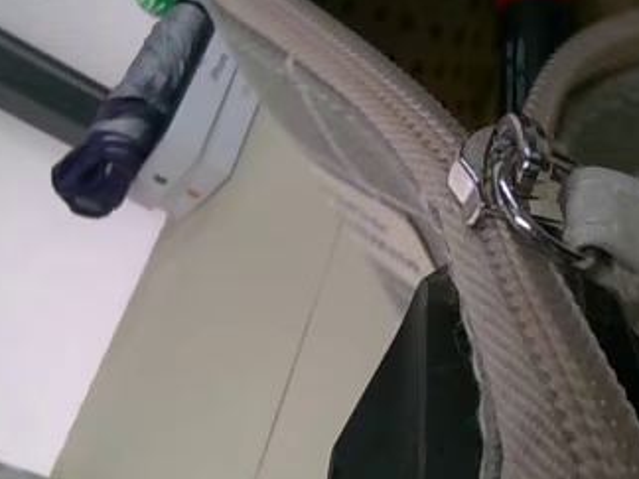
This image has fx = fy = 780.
- Compared with the point at (513, 365), is the point at (210, 190) closer to the camera? Answer yes or no.
- No
- What depth does the camera see the point at (543, 105) at? Reply in plain English.
- The point at (543, 105) is at a depth of 3.1 inches.
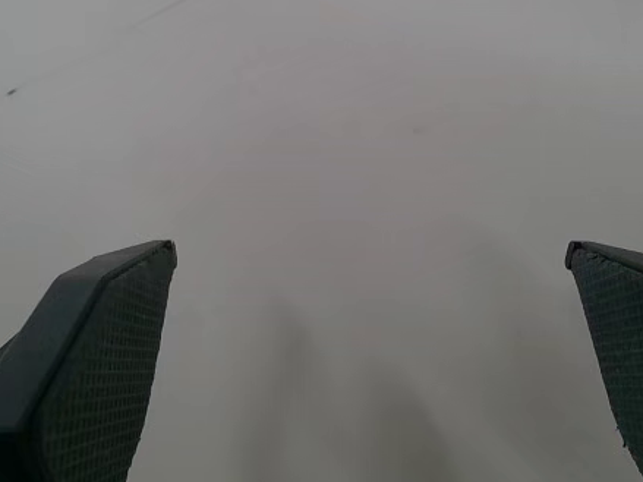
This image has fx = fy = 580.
- Compared with the point at (109, 451), is the point at (450, 471) closer to the camera? Answer yes or no.
- No
- What depth does the camera see the point at (394, 444) at? Reply in plain English.
- The point at (394, 444) is at a depth of 4.0 inches.
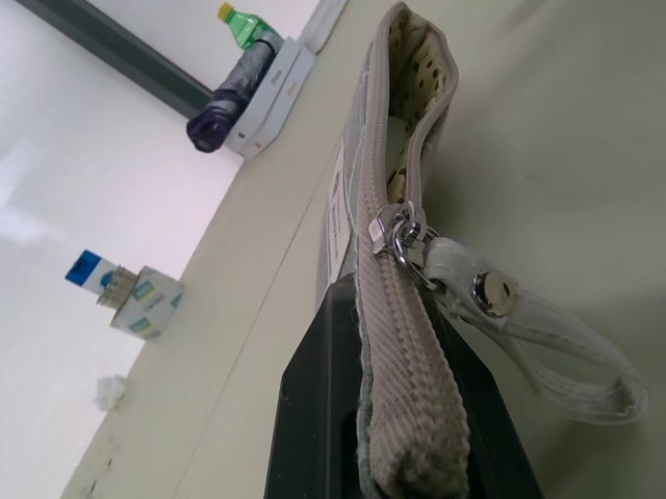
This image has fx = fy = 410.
- Compared with the point at (73, 477), is the point at (296, 408) closer to the camera? Answer yes or no.
- Yes
- What depth does the camera see the point at (237, 143) at? Reply in plain English.
- The point at (237, 143) is at a depth of 23.2 inches.
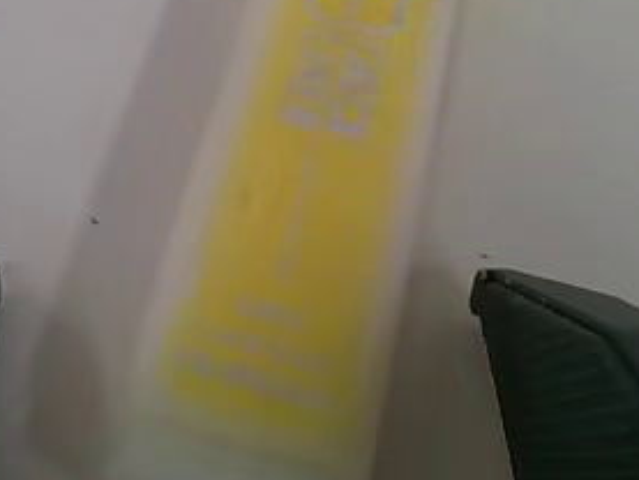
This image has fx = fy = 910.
- What depth does the camera see the point at (386, 123) at? Reply in plain English.
- The point at (386, 123) is at a depth of 4.0 inches.
